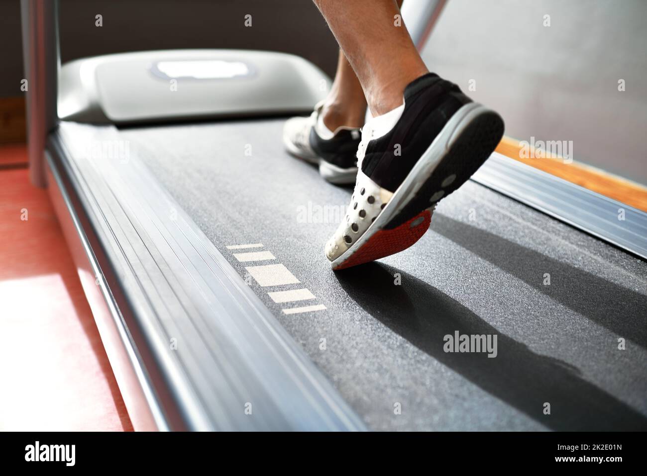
The vector from the treadmill side rail at (x=188, y=305) to the shoe sole at (x=429, y=185) has a length of 33.8 centimeters.
Based on the photo, the length of the shoe sole at (x=429, y=185) is estimated at 26.5 centimeters.
The distance between the lens and the shoe sole at (x=429, y=185) is 107.1 centimeters.
